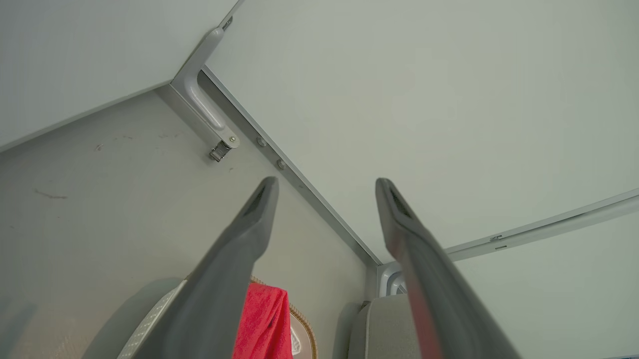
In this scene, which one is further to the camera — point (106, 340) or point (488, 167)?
point (488, 167)

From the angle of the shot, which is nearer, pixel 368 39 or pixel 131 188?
pixel 131 188

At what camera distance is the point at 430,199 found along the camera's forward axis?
2.418ft

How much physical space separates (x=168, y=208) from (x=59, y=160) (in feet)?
0.64

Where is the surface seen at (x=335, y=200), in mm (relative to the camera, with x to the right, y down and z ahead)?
(53, 95, 820)

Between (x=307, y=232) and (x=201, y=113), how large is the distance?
0.48 meters

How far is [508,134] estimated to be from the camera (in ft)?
1.91

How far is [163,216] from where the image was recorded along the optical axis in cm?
48.5

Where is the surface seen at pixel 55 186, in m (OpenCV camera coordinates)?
(-0.430, 0.023, 0.372)

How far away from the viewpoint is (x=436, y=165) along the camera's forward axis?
0.67 meters

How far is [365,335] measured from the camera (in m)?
0.64

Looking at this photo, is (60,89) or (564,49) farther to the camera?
(564,49)

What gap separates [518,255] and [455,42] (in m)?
0.73

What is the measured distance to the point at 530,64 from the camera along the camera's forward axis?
0.49m

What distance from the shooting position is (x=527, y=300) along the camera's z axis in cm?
89.1

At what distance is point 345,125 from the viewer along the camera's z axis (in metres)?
0.66

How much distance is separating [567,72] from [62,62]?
0.84 m
